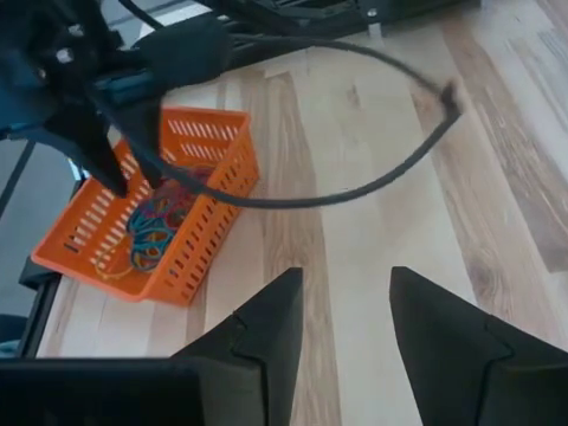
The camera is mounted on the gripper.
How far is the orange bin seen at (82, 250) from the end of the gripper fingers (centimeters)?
About 26.1 cm.
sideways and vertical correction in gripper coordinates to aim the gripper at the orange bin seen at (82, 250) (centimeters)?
Left: 18.6 cm / down: 7.1 cm.
